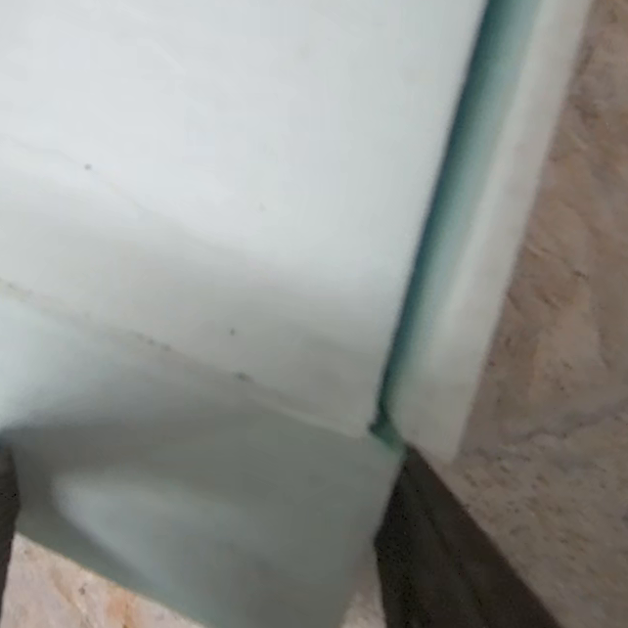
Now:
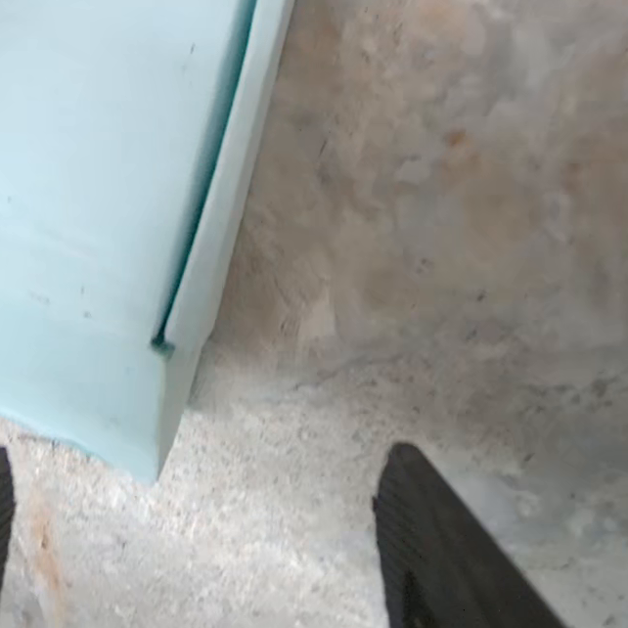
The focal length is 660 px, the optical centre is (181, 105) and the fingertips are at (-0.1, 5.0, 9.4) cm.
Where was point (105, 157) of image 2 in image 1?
[271, 81]
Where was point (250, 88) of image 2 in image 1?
out of view
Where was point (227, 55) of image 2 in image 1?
out of view
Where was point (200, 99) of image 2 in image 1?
out of view
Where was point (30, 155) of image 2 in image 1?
[130, 82]
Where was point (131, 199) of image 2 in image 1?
[323, 157]
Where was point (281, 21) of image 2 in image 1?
out of view
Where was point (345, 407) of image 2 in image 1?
[613, 472]
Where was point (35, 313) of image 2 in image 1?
[139, 368]
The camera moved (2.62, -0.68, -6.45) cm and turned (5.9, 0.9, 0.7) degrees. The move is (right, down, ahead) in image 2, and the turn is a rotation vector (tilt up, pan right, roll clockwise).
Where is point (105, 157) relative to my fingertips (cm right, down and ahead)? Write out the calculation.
In image 1: (271, 81)
Lens distortion: small
With the camera's turn undone = (271, 81) rotated by (-5.9, -0.9, -0.7) degrees = (261, 148)
Parallax in x = 261 - 105 = 156 px
Pixels from centre = 261 - 181 = 80 px
Depth = (focal length * move right - pixels from centre * move ahead) / parallax = (660 * 2.62 - 80 * (-6.45)) / 156 = (1729.2 - (-516)) / 156 = 2245.2 / 156 = 14.4 cm
Right of the camera = (x - centre x) * depth / focal length = (105 - 181) * 14.4 / 660 = -1.7 cm
Down from the camera = (y - centre y) * depth / focal length = (157 - 105) * 14.4 / 660 = 1.1 cm
From the fingertips = (right, down, depth) - fingertips = (-1.7, 1.1, 14.4) - (-0.1, 5.0, 9.4) = (-1.6, -3.9, 5.0) cm
Between the fingers? no
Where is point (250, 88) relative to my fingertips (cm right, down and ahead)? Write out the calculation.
In image 1: out of view, so can't triangulate
Estimated depth ~ 13.7 cm
Right of the camera = (x - centre x) * depth / focal length = (250 - 181) * 13.7 / 660 = 1.4 cm
Down from the camera = (y - centre y) * depth / focal length = (88 - 105) * 13.7 / 660 = -0.4 cm
From the fingertips = (right, down, depth) - fingertips = (1.4, -0.4, 13.7) - (-0.1, 5.0, 9.4) = (1.5, -5.4, 4.3) cm
Between the fingers? no
